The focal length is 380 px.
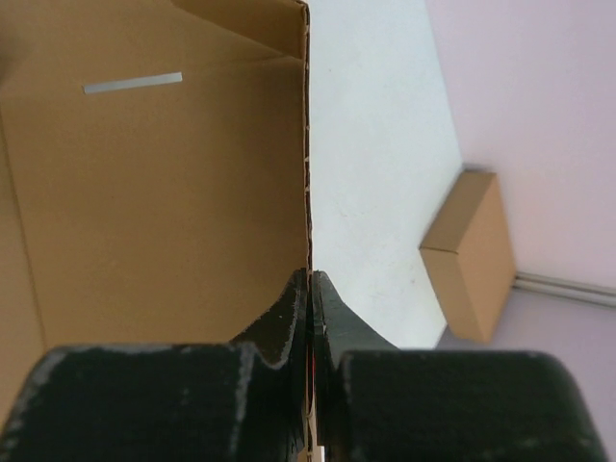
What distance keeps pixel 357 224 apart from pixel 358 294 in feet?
0.299

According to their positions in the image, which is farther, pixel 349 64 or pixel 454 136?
pixel 454 136

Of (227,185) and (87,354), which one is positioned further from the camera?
(227,185)

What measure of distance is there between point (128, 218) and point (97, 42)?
10.4 centimetres

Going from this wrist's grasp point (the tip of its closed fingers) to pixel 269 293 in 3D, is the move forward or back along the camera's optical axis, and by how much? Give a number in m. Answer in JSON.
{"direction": "forward", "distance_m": 0.088}

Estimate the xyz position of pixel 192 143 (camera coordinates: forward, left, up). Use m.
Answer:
(0.228, 0.073, 0.055)

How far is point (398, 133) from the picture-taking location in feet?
1.676

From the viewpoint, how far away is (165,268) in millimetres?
244

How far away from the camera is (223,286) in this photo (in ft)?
0.791

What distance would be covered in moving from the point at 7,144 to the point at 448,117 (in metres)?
0.571

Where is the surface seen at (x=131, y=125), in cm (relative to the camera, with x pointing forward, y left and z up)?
(22.7, 11.0, 6.6)

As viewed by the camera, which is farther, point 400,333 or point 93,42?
point 400,333

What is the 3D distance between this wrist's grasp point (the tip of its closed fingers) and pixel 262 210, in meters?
0.091

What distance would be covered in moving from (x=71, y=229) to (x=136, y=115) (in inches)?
3.32

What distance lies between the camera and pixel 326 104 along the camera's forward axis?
1.325ft

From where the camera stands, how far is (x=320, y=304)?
102mm

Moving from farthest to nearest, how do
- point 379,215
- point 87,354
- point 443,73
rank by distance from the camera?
point 443,73
point 379,215
point 87,354

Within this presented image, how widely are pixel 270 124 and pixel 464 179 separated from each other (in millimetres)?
515

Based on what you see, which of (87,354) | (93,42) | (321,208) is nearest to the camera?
(87,354)

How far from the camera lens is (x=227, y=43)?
22.2cm

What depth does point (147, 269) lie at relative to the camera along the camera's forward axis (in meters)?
0.244

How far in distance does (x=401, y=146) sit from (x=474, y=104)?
0.163 m

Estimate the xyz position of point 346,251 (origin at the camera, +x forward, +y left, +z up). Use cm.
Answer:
(46.0, -4.2, -2.2)

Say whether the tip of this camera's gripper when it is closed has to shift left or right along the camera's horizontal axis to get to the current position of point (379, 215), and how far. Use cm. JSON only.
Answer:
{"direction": "right", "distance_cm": 9.1}

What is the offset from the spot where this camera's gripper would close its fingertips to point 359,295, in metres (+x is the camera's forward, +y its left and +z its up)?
(0.340, -0.062, -0.064)

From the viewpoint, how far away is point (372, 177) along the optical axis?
0.481 meters

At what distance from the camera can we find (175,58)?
0.725 ft
